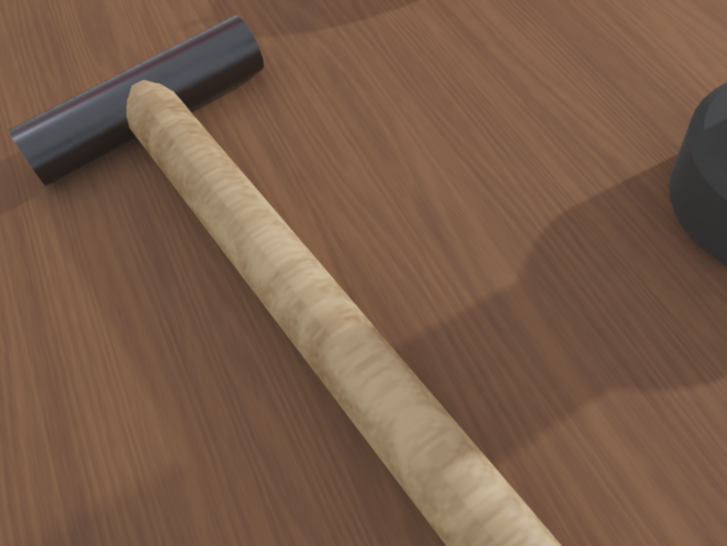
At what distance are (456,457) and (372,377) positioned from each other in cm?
3.5

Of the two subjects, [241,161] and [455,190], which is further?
[241,161]

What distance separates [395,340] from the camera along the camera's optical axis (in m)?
0.25

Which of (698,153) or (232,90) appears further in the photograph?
(232,90)

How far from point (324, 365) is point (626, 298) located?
0.361 feet

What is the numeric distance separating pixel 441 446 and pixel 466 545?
0.03 meters

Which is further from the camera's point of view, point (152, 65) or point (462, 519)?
point (152, 65)

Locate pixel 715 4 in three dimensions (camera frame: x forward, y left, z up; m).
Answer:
(0.333, -0.164, 0.125)

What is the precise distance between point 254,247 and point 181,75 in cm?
10.5

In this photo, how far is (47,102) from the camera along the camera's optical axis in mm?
342

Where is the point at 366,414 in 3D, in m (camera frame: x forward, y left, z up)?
(0.213, -0.001, -0.042)

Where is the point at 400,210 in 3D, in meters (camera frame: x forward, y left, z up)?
(0.283, -0.015, 0.025)

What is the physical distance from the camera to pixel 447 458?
0.655 ft

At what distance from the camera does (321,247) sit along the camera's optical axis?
27.7 cm

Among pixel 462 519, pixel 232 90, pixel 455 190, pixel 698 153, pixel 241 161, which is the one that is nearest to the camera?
pixel 462 519

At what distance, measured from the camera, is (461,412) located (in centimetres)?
23.4

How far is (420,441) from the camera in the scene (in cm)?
20.3

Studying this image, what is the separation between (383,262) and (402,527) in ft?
0.32

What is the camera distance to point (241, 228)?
0.834 ft

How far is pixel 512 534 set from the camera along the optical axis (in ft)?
0.61

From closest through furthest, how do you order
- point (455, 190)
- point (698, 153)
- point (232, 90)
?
1. point (698, 153)
2. point (455, 190)
3. point (232, 90)

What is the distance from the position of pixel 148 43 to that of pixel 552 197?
217 mm

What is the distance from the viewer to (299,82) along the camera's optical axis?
33.1 centimetres
